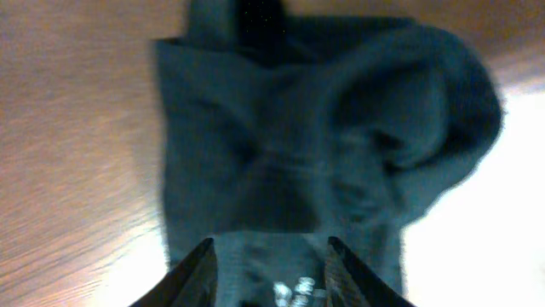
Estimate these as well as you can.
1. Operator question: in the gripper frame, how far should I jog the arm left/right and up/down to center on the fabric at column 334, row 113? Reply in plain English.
Move 3.5 cm to the right and 2.4 cm up.
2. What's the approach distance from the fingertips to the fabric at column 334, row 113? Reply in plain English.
8.0 cm in the pointing direction.
